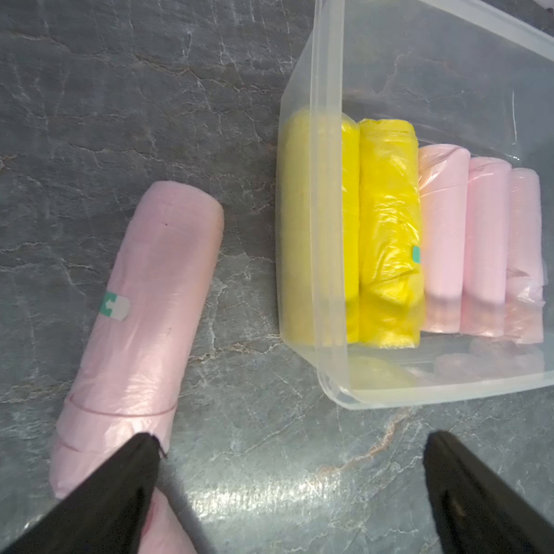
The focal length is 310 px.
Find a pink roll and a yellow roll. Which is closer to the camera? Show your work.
Pink roll: at (121, 400), depth ~ 13.9 cm
Yellow roll: at (391, 281), depth ~ 19.4 cm
Compare the depths: 13.9 < 19.4
Answer: pink roll
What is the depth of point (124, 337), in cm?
14.2
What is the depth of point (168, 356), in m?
0.15
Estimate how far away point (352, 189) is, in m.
0.19
